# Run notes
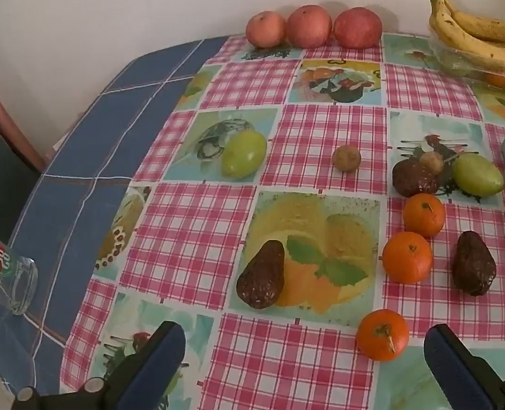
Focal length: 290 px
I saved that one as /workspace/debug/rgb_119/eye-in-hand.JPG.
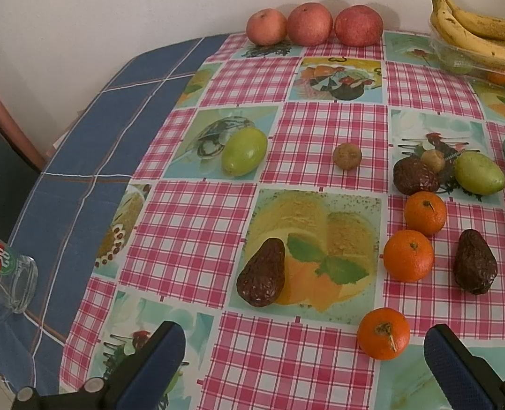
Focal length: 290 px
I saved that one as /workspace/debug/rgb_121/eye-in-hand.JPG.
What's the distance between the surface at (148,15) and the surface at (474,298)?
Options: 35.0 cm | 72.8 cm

72.8 cm

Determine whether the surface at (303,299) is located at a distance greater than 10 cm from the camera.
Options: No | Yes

Yes

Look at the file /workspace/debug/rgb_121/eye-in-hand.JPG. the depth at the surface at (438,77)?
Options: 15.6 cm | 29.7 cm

29.7 cm

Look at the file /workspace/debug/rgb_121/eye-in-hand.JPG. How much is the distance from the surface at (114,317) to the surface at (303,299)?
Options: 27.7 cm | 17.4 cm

17.4 cm

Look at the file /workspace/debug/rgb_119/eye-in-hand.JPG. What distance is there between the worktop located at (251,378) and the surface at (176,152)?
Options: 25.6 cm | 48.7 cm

25.6 cm

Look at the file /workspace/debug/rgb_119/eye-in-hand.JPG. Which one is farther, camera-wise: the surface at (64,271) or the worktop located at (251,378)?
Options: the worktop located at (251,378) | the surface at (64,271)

the surface at (64,271)

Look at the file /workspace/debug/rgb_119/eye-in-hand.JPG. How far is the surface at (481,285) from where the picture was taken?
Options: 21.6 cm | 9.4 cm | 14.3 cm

14.3 cm

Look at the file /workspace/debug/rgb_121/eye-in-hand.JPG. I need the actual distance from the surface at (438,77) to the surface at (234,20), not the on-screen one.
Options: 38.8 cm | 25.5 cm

38.8 cm

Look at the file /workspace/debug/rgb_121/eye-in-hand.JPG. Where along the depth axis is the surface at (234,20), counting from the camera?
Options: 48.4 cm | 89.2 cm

48.4 cm

